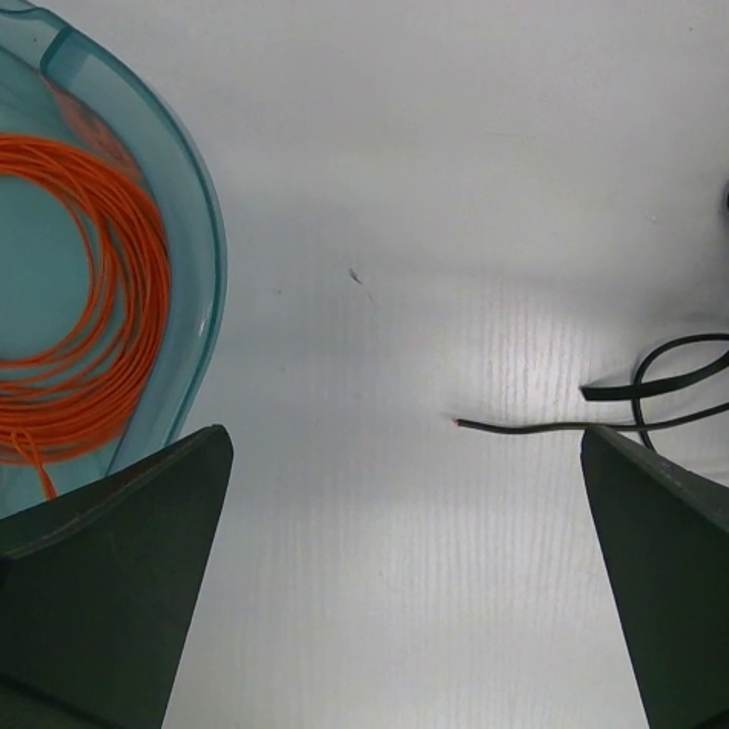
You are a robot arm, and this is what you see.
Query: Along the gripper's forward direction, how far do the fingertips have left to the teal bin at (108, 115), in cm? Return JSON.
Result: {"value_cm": 8.7}
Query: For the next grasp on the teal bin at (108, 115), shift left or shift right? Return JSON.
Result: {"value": "left"}
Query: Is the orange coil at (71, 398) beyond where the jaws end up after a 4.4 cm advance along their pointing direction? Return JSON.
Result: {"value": true}
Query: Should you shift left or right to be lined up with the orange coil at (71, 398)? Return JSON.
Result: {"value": "left"}
